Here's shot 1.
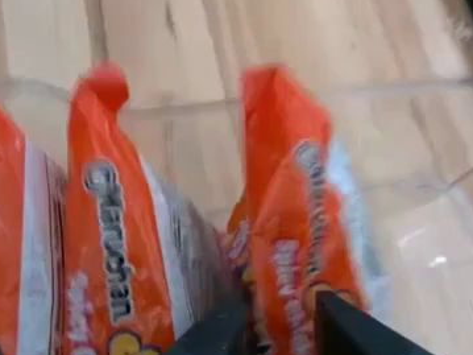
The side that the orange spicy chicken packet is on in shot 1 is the right.
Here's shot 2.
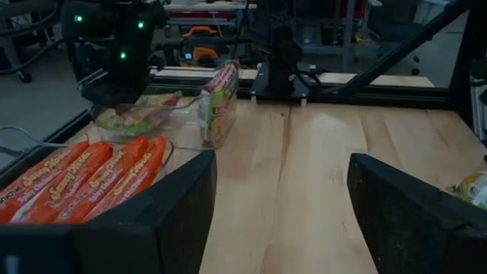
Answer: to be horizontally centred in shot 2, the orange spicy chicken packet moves right.
